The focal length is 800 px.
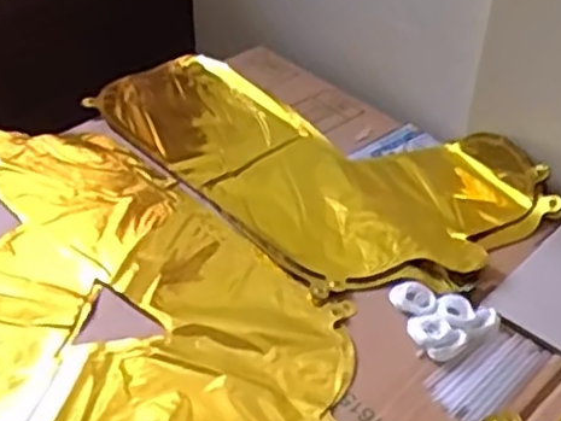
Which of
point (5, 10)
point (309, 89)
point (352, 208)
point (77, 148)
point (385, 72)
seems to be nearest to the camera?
point (352, 208)

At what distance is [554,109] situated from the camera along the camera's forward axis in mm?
680

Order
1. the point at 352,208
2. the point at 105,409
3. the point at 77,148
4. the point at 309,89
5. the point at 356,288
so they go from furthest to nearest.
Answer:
the point at 309,89
the point at 77,148
the point at 352,208
the point at 356,288
the point at 105,409

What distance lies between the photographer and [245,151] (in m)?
0.747

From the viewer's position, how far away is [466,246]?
643 millimetres

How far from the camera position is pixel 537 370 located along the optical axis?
55.9 cm

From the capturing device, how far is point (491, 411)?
20.89 inches

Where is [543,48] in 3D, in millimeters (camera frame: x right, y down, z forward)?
(221, -136, 664)

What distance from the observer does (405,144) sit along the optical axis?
77.3 cm

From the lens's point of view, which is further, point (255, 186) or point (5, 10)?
point (5, 10)

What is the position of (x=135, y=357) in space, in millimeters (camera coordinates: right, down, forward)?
(-101, 102, 560)

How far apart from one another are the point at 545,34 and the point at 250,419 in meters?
0.396

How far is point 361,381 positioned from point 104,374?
6.88 inches

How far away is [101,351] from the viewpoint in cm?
56.5

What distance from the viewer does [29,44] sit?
1.058 meters

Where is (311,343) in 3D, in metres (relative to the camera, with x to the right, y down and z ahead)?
(0.023, 0.095, 0.574)

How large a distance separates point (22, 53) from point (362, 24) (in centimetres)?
46.1

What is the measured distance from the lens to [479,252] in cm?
63.6

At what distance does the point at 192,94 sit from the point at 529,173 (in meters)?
0.352

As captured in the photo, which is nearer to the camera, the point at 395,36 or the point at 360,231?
the point at 360,231

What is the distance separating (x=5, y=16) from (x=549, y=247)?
2.476 feet

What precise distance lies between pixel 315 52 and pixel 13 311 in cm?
68.1

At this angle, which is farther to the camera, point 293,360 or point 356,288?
point 356,288
